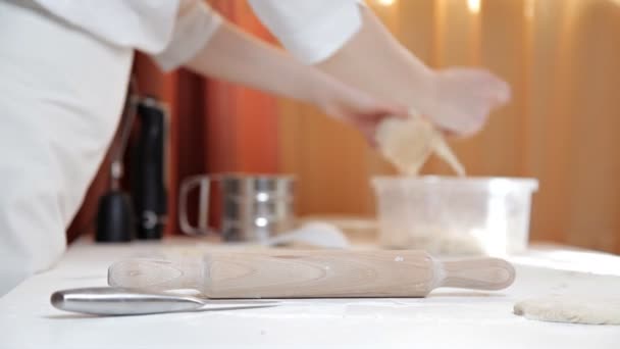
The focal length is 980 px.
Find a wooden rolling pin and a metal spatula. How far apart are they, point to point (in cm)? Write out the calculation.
Wooden rolling pin: at (310, 275), depth ≈ 90.8 cm
Metal spatula: at (141, 301), depth ≈ 84.4 cm
Difference in the image plane ≈ 14.7 cm
Depth difference = 90.8 - 84.4 = 6.4 cm
Total distance = √(difference in the image plane² + depth difference²) = √(14.7² + 6.4²) = 16.0 cm
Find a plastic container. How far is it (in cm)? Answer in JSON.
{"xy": [454, 213], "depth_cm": 129.1}
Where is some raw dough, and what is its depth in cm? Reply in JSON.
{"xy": [413, 144], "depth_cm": 135.8}
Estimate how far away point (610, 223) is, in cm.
160.8
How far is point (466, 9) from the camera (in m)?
1.631
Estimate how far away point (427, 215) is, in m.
1.303
